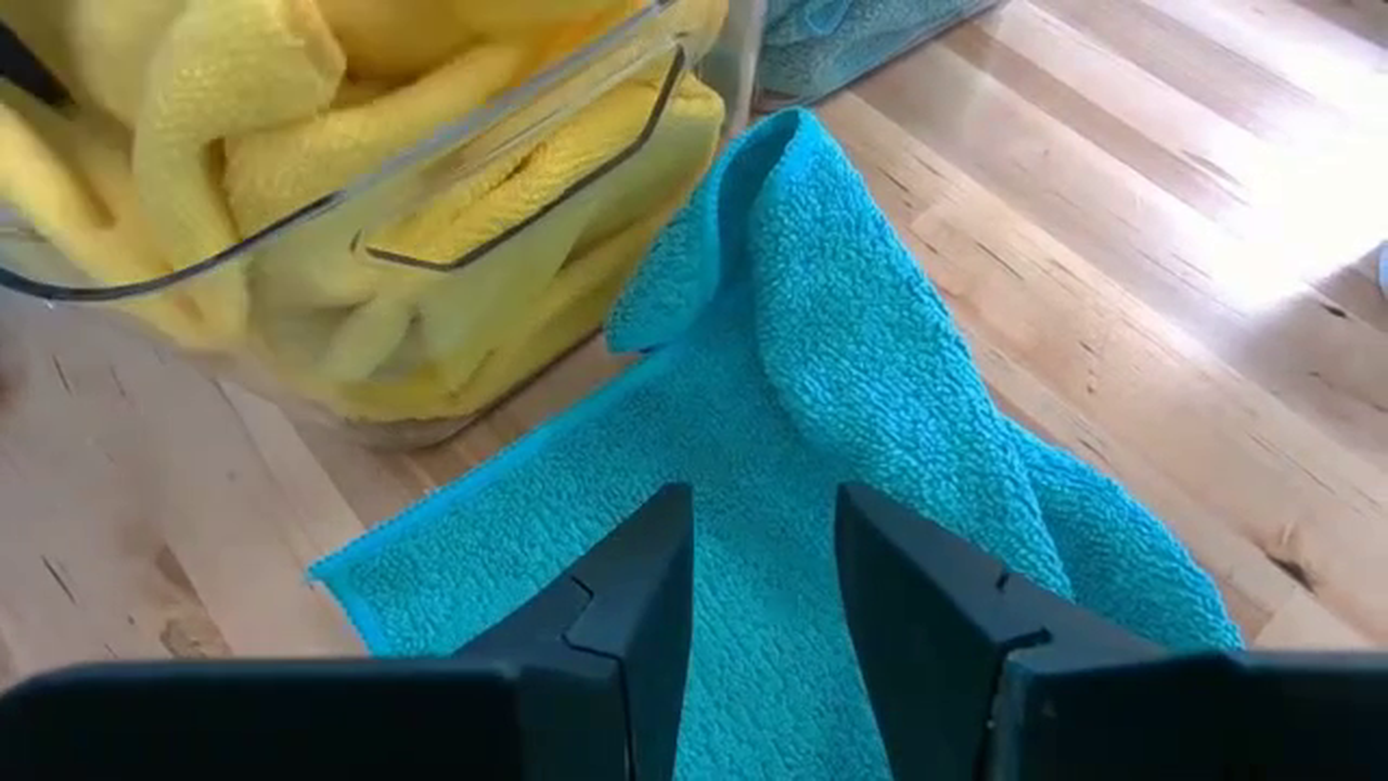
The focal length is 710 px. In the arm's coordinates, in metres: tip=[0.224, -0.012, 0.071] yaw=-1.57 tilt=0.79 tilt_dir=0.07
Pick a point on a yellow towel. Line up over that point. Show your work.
Yellow towel: at (267, 94)
Where the gripper would land: (766, 603)
Gap right in the picture ≈ -0.077 m
Gap up in the picture ≈ 0.060 m
Picture right, in the arm's axes = (cos(yaw), sin(yaw)) = (cos(-1.57), sin(-1.57)) = (0.001, -1.000)
Picture up, in the arm's axes = (-sin(yaw), cos(yaw)) = (1.000, 0.001)
Move = gap right × picture right + gap up × picture up = -0.077 × (0.001, -1.000) + 0.060 × (1.000, 0.001) = (0.060, 0.077) m
Goal = tip + move = (0.224, -0.012) + (0.060, 0.077) = (0.284, 0.065) m
Length of the move = √(0.060² + 0.077²) = 0.098 m
Lined up before moving (within 0.02 m)? 0.098 ≥ 0.02, so no
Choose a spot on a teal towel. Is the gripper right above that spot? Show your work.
Teal towel: at (803, 389)
Where the gripper would land: (766, 603)
Gap right in the picture ≈ 0.011 m
Gap up in the picture ≈ 0.051 m
Picture right, in the arm's axes = (cos(yaw), sin(yaw)) = (cos(-1.57), sin(-1.57)) = (0.001, -1.000)
Picture up, in the arm's axes = (-sin(yaw), cos(yaw)) = (1.000, 0.001)
Move = gap right × picture right + gap up × picture up = 0.011 × (0.001, -1.000) + 0.051 × (1.000, 0.001) = (0.051, -0.011) m
Goal = tip + move = (0.224, -0.012) + (0.051, -0.011) = (0.275, -0.023) m
Length of the move = √(0.051² + (-0.011)²) = 0.052 m
Lined up (within 0.02 m)? 0.052 ≥ 0.02, so no
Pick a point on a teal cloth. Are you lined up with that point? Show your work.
Teal cloth: at (831, 40)
Where the gripper would land: (766, 603)
Gap right in the picture ≈ 0.030 m
Gap up in the picture ≈ 0.198 m
Picture right, in the arm's axes = (cos(yaw), sin(yaw)) = (cos(-1.57), sin(-1.57)) = (0.001, -1.000)
Picture up, in the arm's axes = (-sin(yaw), cos(yaw)) = (1.000, 0.001)
Move = gap right × picture right + gap up × picture up = 0.030 × (0.001, -1.000) + 0.198 × (1.000, 0.001) = (0.198, -0.030) m
Goal = tip + move = (0.224, -0.012) + (0.198, -0.030) = (0.422, -0.042) m
Length of the move = √(0.198² + (-0.030)²) = 0.200 m
Lined up (within 0.02 m)? 0.200 ≥ 0.02, so no
